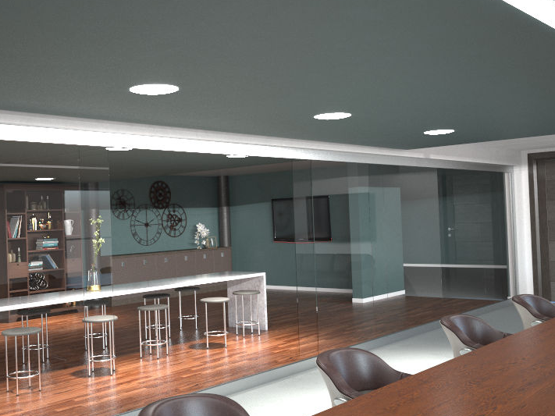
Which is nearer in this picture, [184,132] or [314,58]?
[314,58]

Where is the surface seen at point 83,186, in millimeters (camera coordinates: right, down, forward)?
(-1255, -141, 4400)

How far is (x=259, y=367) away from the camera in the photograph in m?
6.34

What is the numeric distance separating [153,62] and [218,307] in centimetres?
816

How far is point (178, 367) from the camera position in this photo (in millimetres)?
6421

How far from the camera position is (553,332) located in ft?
12.2

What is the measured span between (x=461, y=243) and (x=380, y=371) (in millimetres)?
5953

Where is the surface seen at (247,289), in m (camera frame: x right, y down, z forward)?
(-0.38, 1.01, 8.57)

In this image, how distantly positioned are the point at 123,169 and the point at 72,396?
4.68m

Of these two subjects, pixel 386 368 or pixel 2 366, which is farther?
pixel 2 366

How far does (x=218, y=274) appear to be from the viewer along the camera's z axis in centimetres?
836

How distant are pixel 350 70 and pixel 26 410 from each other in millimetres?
2702

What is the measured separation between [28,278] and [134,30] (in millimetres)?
2217

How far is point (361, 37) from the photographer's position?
2631mm

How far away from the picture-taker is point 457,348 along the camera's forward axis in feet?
12.6

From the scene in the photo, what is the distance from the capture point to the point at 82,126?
429 centimetres

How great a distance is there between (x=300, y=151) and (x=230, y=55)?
342 centimetres

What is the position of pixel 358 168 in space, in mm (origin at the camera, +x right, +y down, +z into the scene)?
(808, -399, 6993)

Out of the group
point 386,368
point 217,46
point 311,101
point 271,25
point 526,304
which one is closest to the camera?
point 271,25

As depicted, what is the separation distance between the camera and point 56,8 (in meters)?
2.08

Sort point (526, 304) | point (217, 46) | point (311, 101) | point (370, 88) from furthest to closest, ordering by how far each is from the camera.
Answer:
point (526, 304)
point (311, 101)
point (370, 88)
point (217, 46)

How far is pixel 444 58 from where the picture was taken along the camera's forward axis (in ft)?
10.1
